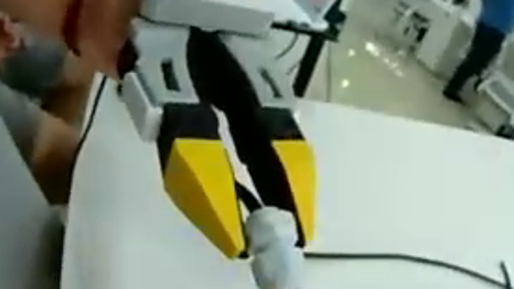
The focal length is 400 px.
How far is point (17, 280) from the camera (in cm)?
26.0
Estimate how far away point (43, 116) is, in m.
0.743
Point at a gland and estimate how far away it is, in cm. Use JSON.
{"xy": [272, 241], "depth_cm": 14.4}
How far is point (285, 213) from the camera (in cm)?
15.4
